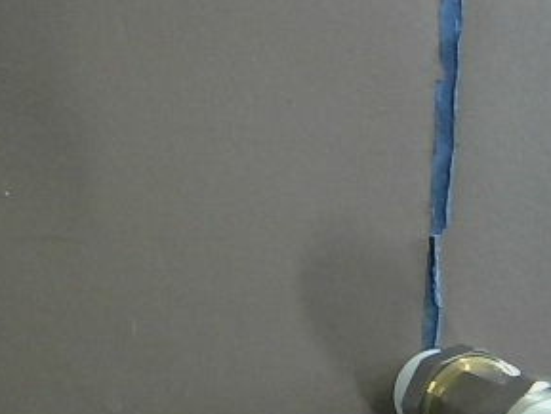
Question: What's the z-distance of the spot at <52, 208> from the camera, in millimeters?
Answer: 300 millimeters

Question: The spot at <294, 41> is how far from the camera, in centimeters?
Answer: 32.0 centimeters

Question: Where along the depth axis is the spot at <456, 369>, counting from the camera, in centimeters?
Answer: 29.9 centimeters

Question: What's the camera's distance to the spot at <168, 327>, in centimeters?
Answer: 31.0 centimeters

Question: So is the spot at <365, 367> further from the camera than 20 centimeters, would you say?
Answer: Yep

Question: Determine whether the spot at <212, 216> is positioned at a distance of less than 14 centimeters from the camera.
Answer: Nope

